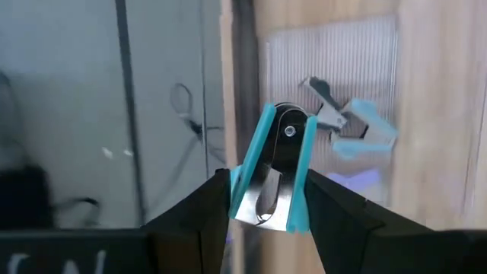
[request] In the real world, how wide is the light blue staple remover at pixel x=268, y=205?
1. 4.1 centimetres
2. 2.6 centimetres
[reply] 2.
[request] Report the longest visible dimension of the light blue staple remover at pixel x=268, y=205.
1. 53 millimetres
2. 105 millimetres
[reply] 1.
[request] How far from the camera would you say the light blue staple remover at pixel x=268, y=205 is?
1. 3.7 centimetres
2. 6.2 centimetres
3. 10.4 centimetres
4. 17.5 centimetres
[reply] 3.
